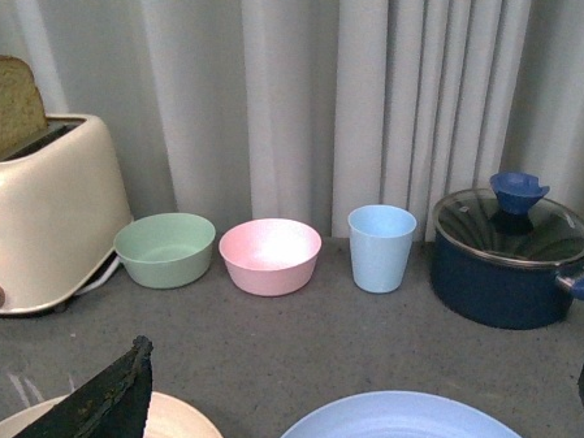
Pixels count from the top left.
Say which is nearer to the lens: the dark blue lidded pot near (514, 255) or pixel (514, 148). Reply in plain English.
That's the dark blue lidded pot near (514, 255).
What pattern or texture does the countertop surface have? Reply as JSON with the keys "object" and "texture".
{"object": "countertop", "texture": "speckled"}
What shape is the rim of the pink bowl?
Round
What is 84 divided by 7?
12
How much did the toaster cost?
Can't tell from the photo
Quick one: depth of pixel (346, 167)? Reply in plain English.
0.641 m from the camera.
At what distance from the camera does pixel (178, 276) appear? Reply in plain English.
Approximately 0.588 m.
